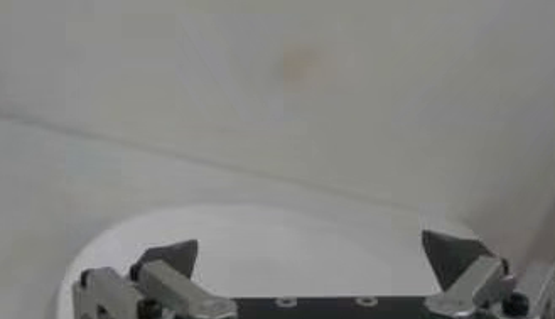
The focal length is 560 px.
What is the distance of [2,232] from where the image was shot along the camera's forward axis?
0.431 meters

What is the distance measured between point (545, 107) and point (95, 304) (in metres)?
0.669

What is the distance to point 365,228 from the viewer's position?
61.6 centimetres

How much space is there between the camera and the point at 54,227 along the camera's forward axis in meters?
0.458

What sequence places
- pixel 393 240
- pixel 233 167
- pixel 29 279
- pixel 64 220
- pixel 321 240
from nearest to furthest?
pixel 29 279 → pixel 64 220 → pixel 321 240 → pixel 393 240 → pixel 233 167

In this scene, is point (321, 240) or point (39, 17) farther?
point (39, 17)

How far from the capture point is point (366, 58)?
663 millimetres

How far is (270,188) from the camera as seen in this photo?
0.660 m

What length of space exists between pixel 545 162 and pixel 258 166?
374mm

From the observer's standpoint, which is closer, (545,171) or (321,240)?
(321,240)

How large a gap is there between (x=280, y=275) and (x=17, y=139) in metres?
0.340

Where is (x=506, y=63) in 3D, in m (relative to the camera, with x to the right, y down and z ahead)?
(0.286, -0.120, 0.678)

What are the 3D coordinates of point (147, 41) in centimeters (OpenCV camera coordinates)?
(-15.1, -13.7, 64.0)

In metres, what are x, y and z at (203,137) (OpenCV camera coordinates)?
(-0.090, -0.027, 0.677)

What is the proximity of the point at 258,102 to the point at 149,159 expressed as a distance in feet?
0.476

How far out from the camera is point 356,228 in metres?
0.610

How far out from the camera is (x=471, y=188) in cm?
72.2

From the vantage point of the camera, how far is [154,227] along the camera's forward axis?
44.8 centimetres

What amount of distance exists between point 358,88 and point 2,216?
1.345 feet

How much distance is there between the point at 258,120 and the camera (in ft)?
2.217

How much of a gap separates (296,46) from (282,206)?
189 millimetres

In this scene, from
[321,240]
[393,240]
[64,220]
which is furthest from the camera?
[393,240]

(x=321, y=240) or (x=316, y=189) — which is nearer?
(x=321, y=240)
